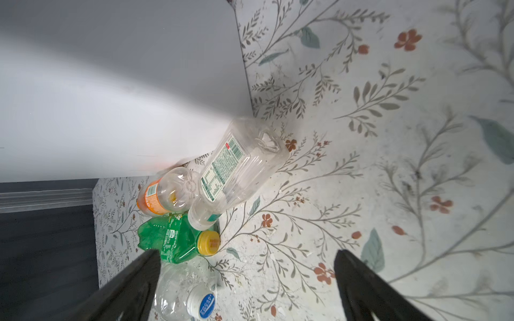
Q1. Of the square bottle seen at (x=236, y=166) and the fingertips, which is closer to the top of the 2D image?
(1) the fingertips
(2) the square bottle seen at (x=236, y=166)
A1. (2) the square bottle seen at (x=236, y=166)

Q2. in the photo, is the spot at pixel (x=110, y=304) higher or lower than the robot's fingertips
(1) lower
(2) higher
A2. (1) lower

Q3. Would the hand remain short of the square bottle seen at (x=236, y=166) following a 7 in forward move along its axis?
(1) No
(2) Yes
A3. (1) No

